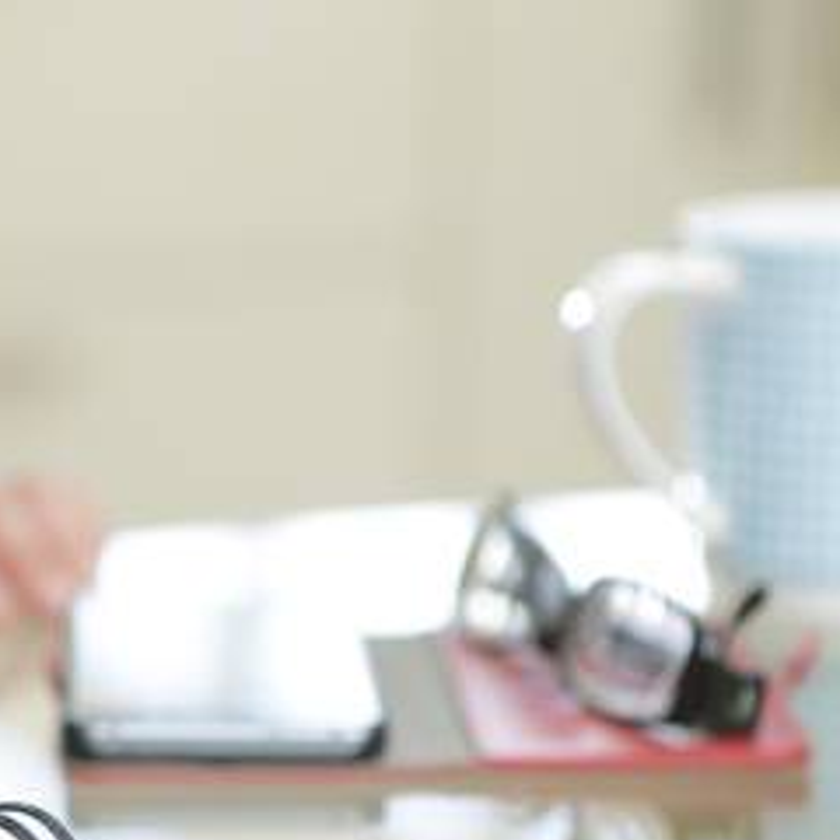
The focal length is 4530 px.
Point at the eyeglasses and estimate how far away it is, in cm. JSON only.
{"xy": [607, 635], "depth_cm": 98.8}
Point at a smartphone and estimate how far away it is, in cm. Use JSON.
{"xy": [218, 684], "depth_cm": 103.5}
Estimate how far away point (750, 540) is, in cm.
111.2
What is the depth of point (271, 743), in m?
0.982
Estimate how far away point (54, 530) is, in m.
1.181
